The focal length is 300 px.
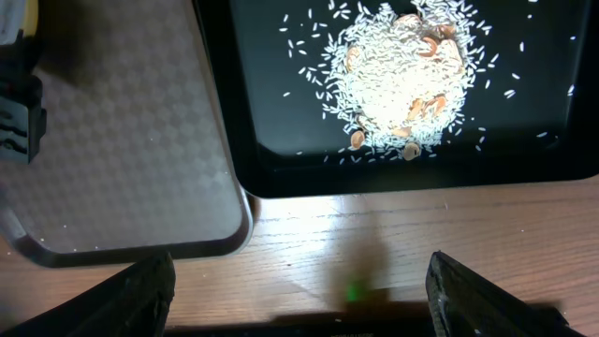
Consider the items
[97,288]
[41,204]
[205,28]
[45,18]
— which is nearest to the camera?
[97,288]

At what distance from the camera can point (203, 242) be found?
32.6 cm

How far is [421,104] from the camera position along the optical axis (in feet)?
0.77

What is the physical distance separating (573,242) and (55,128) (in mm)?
502

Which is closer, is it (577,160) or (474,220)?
(577,160)

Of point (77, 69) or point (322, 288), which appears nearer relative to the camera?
point (77, 69)

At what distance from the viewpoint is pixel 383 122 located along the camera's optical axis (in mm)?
246

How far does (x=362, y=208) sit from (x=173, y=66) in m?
0.21

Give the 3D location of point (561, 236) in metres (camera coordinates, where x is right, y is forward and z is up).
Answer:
(0.239, 0.272, -0.063)

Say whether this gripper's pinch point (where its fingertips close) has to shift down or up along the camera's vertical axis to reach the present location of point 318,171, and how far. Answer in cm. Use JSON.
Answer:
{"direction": "up", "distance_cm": 3.0}

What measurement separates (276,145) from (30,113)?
0.18m

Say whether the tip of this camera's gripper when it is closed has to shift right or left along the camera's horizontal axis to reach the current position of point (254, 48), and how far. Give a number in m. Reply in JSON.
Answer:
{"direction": "left", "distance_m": 0.034}

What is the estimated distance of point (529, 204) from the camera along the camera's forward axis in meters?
0.27

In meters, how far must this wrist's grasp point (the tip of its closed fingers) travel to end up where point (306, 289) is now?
0.26

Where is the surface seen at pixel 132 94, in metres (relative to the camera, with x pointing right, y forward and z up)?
(-0.149, 0.274, 0.066)

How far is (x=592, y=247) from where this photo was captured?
27.2 centimetres

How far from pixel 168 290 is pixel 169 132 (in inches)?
8.49

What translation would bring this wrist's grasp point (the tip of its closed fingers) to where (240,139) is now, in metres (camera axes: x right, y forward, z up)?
(-0.048, 0.162, 0.058)

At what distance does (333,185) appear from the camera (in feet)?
0.83

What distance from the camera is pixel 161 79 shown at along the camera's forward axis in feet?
0.87

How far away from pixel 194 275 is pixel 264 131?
197 mm

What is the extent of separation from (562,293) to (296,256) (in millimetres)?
264

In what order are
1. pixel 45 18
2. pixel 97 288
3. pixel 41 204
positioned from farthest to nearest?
pixel 41 204 > pixel 45 18 > pixel 97 288

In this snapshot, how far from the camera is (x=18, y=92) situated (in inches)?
7.79

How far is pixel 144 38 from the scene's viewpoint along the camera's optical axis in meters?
0.25

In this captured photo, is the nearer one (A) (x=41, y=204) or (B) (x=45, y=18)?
(B) (x=45, y=18)

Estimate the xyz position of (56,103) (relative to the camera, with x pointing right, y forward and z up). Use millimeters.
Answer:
(-230, 288, 61)
